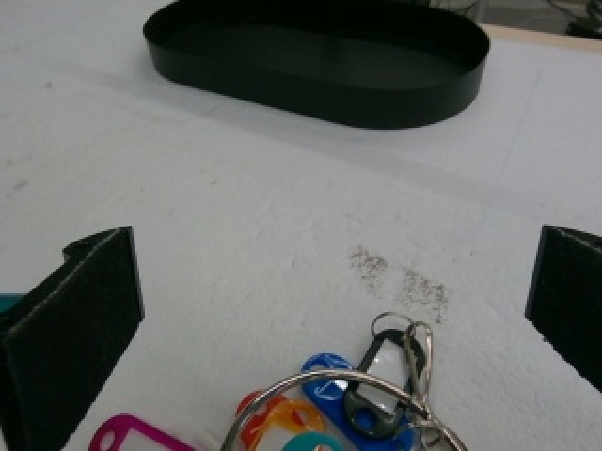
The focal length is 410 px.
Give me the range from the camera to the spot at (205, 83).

0.323 meters

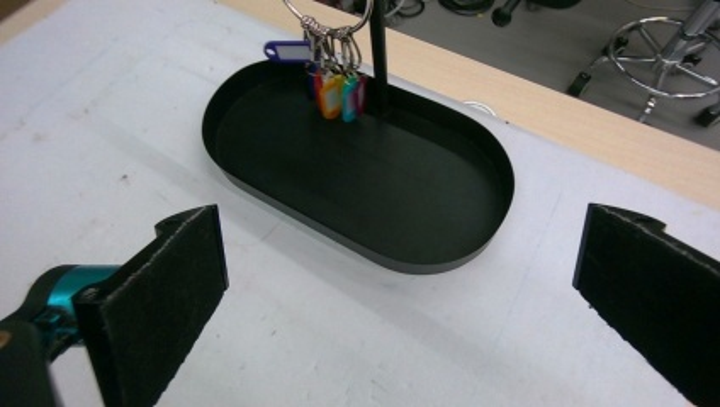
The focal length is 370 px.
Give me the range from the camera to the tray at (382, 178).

0.340 meters

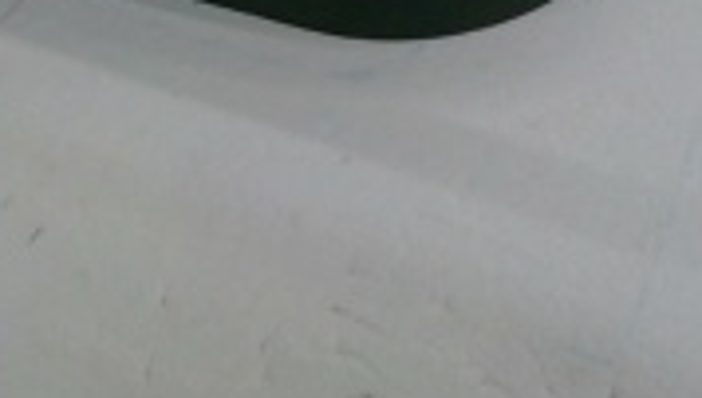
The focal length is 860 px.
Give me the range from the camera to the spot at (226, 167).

0.232 meters

